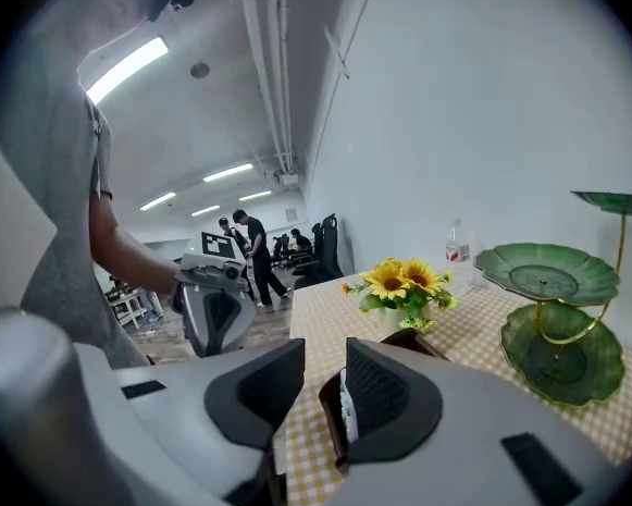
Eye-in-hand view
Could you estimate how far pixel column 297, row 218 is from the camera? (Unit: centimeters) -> 516.2 centimeters
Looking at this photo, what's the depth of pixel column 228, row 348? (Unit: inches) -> 5.5 inches
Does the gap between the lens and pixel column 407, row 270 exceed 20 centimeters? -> Yes
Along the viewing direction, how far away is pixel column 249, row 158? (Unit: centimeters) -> 394.2 centimeters
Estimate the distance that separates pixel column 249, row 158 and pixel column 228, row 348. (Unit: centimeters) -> 492.5 centimeters
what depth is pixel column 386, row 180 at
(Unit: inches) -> 31.1 inches
